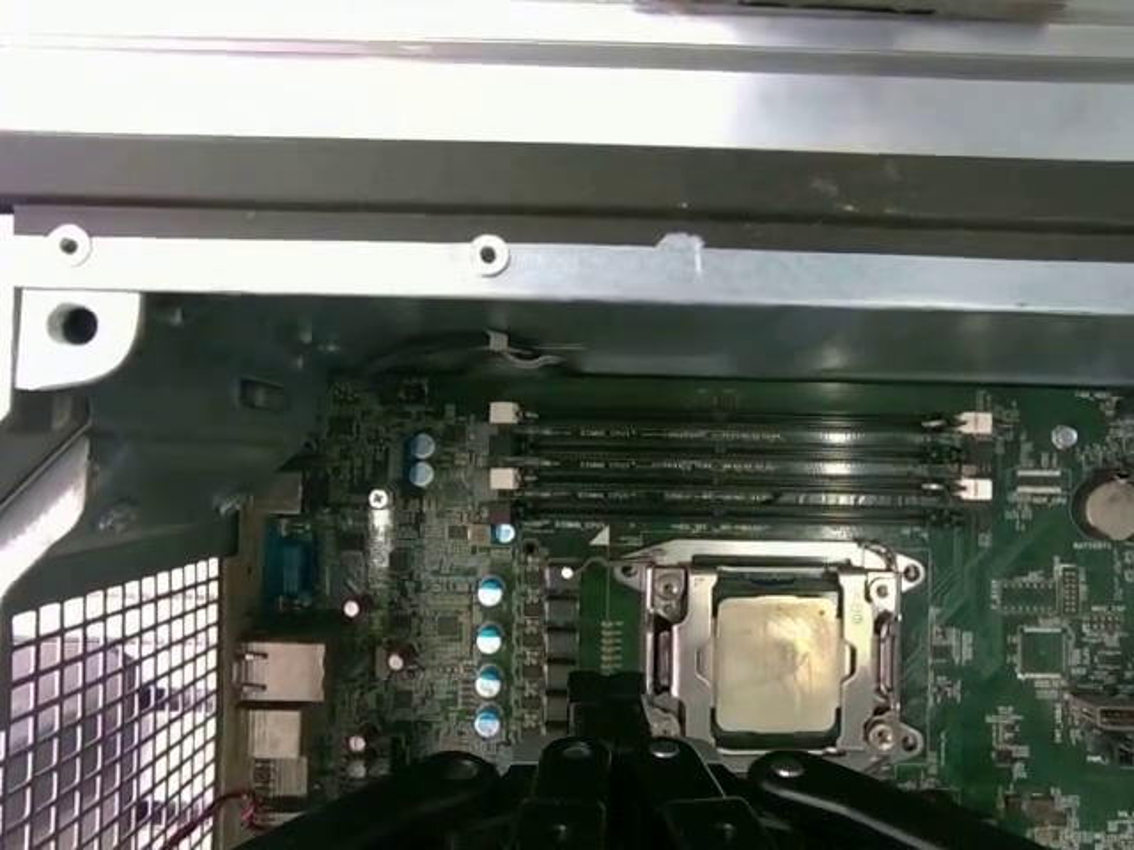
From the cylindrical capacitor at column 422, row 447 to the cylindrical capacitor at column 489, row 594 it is 5.1 cm.
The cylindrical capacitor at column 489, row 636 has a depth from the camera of 22.0 cm.
